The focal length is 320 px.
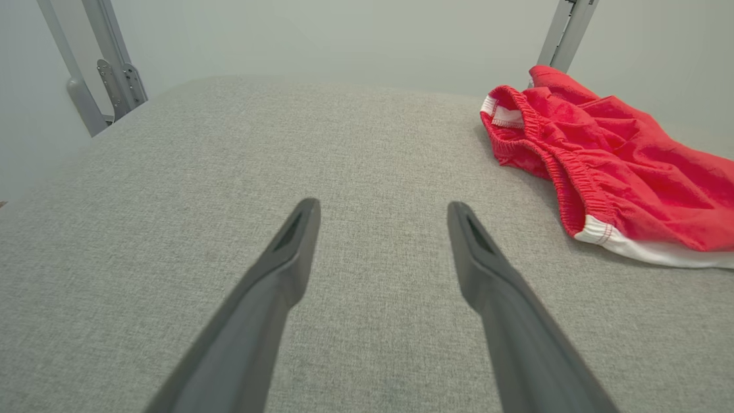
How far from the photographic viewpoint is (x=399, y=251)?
0.694 feet

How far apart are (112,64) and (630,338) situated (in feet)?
3.251

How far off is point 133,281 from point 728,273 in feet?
1.286

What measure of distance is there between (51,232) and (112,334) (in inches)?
4.14

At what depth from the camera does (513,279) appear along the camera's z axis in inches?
2.86

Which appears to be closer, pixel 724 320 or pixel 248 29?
pixel 724 320

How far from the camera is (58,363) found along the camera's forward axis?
15.5 cm

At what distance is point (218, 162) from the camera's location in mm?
271

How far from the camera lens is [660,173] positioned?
0.236 m

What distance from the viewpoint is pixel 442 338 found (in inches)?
6.87

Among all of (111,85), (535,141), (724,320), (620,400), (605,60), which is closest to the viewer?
(620,400)

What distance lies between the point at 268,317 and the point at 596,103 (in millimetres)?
345

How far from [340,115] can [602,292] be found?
0.273m

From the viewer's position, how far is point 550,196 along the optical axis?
257 mm

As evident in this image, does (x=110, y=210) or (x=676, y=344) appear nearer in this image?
(x=676, y=344)

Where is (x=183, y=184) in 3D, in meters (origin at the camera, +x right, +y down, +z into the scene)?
(-0.143, -0.018, 0.250)

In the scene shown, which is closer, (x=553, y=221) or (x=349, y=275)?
(x=349, y=275)

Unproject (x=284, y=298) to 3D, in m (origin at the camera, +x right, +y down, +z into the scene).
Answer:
(-0.020, 0.022, 0.077)

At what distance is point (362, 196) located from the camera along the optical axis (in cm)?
24.6

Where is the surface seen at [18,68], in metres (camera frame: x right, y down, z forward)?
(-0.591, -0.232, 0.509)

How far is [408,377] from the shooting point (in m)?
0.162

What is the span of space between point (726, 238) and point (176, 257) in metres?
0.352

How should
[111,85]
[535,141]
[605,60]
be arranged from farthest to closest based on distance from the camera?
[111,85]
[605,60]
[535,141]
